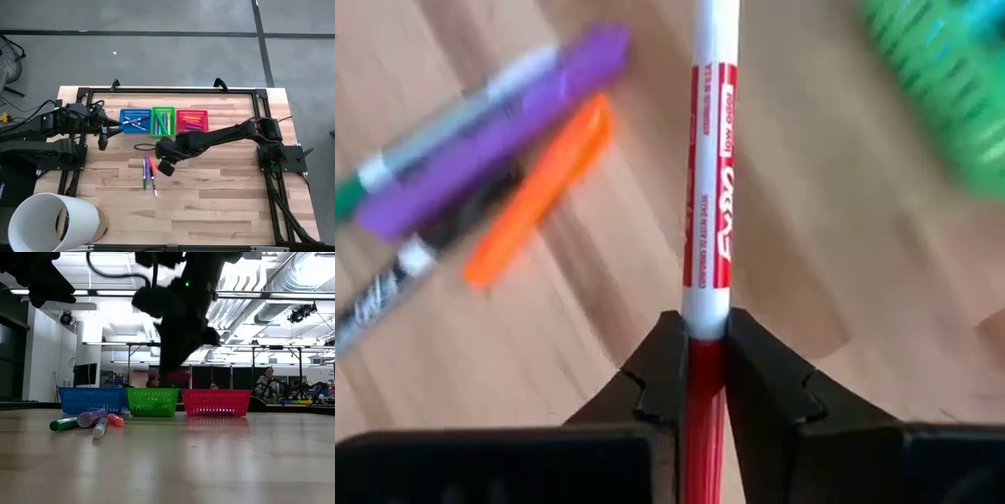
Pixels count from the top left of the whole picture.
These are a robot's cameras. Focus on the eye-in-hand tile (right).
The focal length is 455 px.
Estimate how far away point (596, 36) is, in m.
0.176
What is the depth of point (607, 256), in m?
0.180
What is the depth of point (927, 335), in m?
0.178
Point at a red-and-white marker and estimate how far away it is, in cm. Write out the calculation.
Location: (708, 168)
Edges: (685, 250), (732, 253)
Size in pixels = √((732 - 685)² + (253 - 250)²) = 47 px
Real size ≈ 1.0 cm
Depth = focal length · real size / size in pixels = 455 · 1.0 / 47 = 9.7 cm
